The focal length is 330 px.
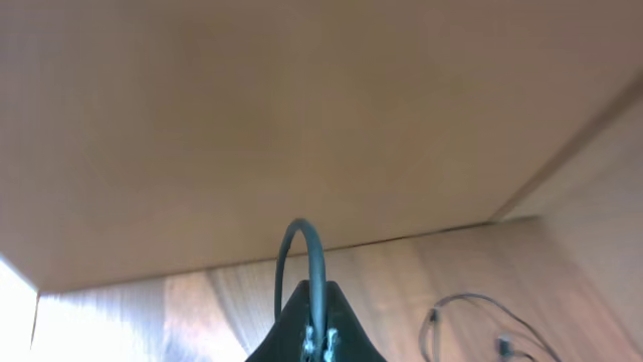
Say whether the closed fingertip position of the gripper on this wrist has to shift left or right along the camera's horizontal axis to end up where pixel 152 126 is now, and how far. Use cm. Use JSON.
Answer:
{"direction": "left", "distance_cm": 11.6}

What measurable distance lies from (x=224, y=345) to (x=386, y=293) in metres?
0.232

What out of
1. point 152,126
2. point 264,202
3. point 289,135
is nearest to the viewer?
point 152,126

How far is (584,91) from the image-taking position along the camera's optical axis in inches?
12.29

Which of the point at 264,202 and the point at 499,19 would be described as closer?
the point at 499,19

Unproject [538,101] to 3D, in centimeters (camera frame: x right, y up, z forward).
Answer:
(20.5, 7.7, 30.6)

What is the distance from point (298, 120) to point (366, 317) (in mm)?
319

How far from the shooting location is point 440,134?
31.0 centimetres

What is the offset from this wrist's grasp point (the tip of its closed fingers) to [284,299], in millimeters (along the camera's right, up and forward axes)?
(-50, -127, 351)

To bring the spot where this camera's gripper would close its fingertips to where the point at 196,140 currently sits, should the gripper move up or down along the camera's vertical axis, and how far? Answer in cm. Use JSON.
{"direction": "up", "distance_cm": 6.5}

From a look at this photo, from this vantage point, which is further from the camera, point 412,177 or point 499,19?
point 412,177

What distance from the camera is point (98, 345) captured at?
383 millimetres

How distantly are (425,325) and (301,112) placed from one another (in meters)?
0.369

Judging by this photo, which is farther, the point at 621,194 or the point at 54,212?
the point at 621,194

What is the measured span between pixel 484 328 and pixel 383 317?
0.500ft

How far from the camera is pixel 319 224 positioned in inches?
15.88

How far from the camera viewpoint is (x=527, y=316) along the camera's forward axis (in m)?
0.490

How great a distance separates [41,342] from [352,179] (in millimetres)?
407

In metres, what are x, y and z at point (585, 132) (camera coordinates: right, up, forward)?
(0.300, 0.057, 0.368)

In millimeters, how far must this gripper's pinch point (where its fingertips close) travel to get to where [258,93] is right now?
165

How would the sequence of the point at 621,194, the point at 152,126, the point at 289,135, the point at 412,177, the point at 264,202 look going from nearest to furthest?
the point at 152,126 < the point at 289,135 < the point at 264,202 < the point at 412,177 < the point at 621,194

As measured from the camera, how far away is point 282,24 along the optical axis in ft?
0.617

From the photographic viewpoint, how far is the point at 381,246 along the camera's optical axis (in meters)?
0.521

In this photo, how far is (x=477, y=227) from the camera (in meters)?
0.571

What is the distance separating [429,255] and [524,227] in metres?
0.211

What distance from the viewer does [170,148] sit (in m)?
0.243

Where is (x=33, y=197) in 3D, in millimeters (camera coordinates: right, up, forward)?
(-223, -12, 249)
